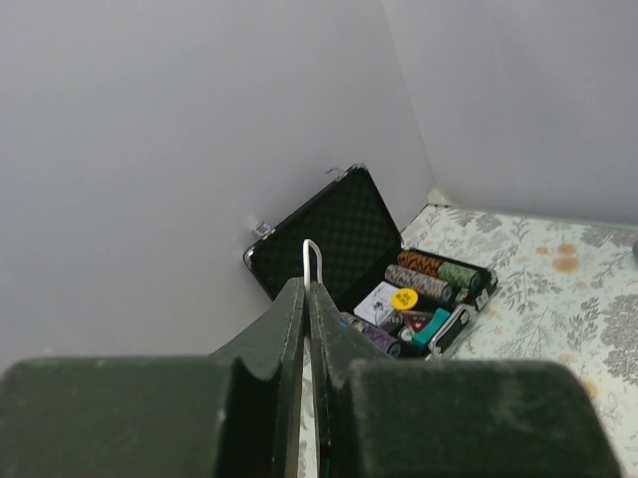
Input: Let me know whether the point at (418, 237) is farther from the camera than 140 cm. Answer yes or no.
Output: No
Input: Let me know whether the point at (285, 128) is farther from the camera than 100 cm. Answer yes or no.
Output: No
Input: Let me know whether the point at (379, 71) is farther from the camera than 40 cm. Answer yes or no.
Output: Yes
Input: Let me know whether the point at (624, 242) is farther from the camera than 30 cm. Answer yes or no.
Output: Yes
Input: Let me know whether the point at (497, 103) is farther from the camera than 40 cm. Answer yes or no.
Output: Yes
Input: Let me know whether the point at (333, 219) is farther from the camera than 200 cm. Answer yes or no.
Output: No
